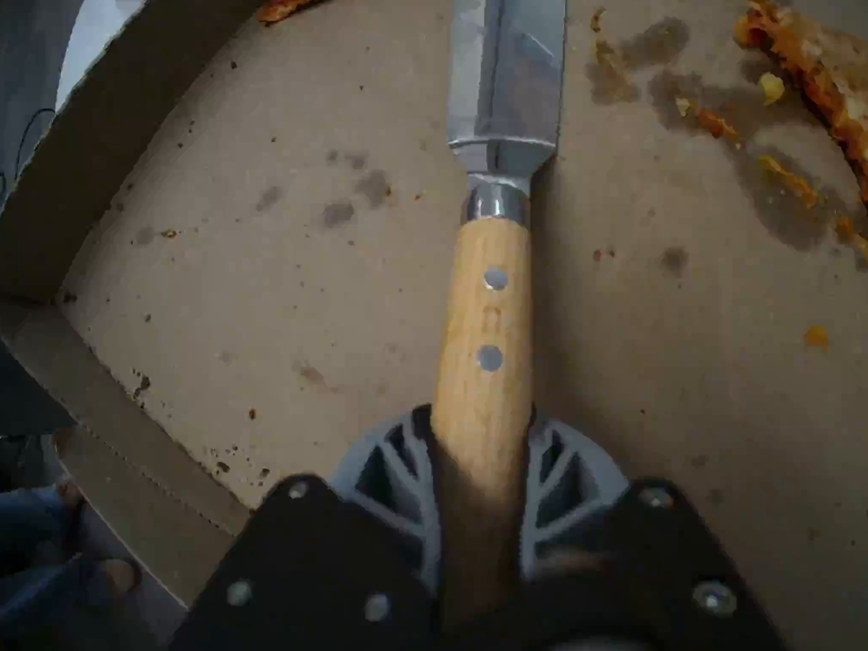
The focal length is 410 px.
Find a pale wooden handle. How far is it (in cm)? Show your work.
Location: (482, 406)
Endpoints: (431, 419), (527, 427)
Apparent size = √((527 - 431)² + (427 - 419)²) = 96 px
Real size ≈ 2.3 cm
Distance from the camera = focal length · real size / apparent size = 410 · 2.3 / 96 = 9.8 cm
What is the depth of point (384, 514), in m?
0.07
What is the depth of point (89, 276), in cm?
16.7
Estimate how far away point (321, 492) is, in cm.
7.5
